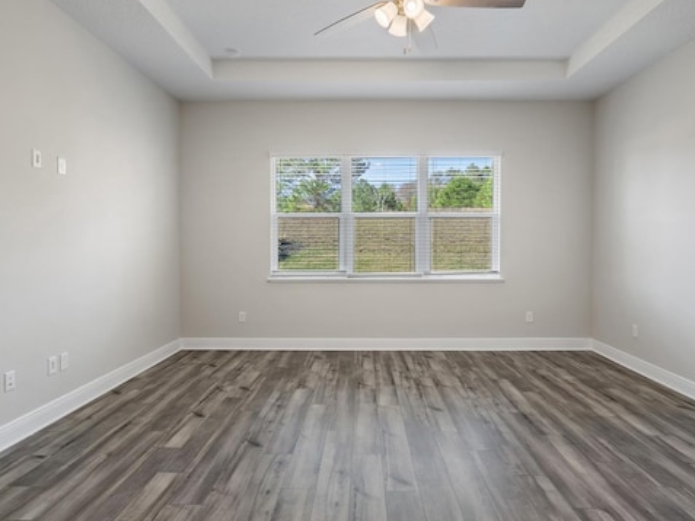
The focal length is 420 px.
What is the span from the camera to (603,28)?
10.4 ft

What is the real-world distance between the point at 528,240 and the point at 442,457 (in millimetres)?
2987

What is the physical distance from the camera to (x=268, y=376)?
3.83m

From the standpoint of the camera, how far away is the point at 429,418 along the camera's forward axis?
283 cm

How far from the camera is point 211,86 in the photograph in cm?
426

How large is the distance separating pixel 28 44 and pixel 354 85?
2488 mm

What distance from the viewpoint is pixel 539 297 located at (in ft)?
14.9

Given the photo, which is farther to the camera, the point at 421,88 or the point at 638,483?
the point at 421,88

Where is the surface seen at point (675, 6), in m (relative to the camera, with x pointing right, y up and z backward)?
(2.19, 1.69, -2.54)

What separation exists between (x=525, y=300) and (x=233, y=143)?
3710mm

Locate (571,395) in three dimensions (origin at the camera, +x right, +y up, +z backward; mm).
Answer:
(1775, -1062, -3164)

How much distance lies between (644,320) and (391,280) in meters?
2.49

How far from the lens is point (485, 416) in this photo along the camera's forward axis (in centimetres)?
282

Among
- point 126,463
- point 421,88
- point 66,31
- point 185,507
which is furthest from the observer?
point 421,88

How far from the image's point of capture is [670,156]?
3251mm

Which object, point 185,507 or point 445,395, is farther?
point 445,395

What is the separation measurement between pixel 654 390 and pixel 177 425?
362cm

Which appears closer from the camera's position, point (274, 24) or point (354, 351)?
point (274, 24)

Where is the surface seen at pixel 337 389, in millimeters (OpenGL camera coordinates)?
(-68, -1050, -3453)

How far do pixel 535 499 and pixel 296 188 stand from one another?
377 cm

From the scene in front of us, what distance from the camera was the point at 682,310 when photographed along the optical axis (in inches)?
124

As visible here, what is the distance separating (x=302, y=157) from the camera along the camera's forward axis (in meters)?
4.73

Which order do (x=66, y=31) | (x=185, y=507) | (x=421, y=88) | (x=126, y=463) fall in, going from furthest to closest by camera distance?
(x=421, y=88)
(x=66, y=31)
(x=126, y=463)
(x=185, y=507)
